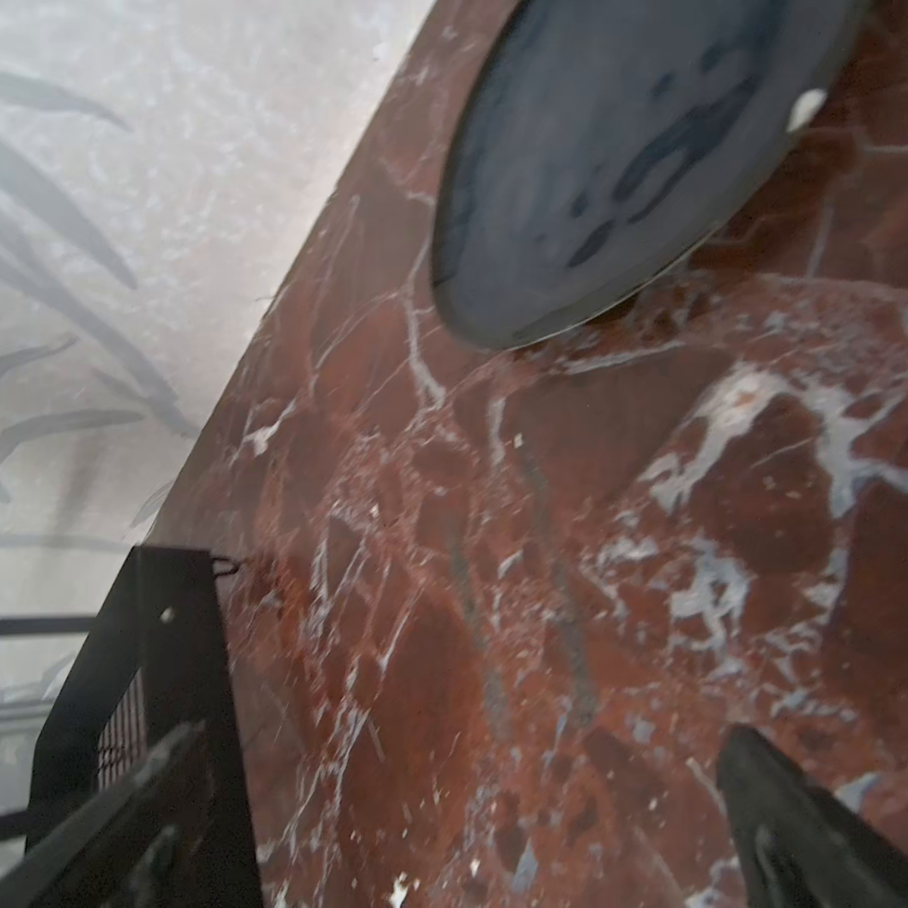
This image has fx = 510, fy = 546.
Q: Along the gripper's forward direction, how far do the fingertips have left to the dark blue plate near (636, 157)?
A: 6.3in.
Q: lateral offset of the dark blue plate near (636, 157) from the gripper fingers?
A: Right: 2.6in.
